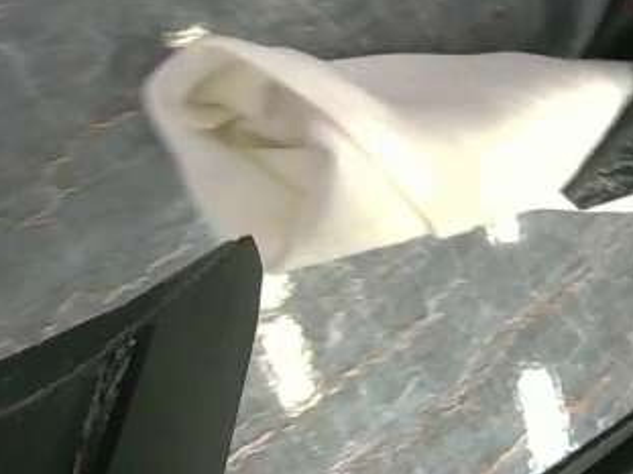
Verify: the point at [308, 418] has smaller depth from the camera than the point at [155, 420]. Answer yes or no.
No
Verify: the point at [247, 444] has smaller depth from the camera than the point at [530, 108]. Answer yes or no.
No
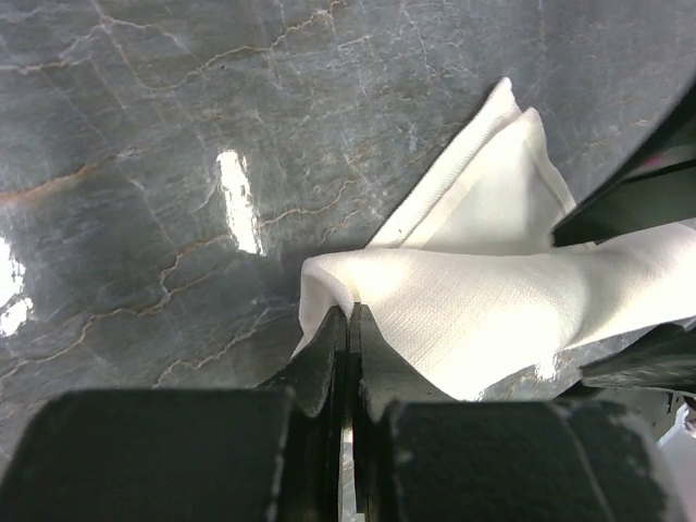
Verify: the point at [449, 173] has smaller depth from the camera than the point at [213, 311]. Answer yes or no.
No
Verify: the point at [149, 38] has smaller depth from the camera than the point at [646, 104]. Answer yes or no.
Yes
